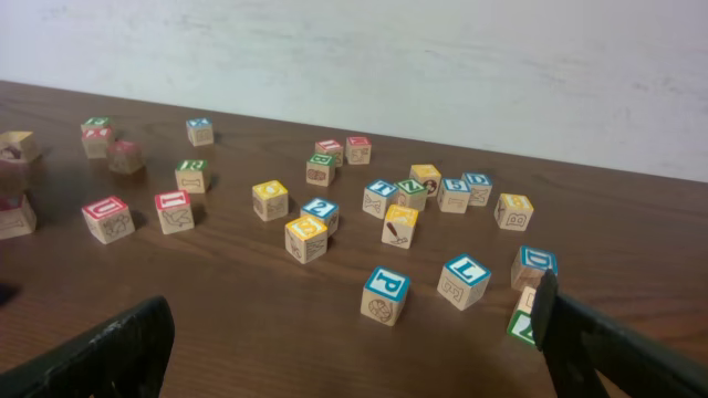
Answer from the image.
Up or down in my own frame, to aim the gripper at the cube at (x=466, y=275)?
It's down.

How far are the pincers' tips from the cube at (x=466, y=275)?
Around 9 in to the cube at (x=466, y=275).

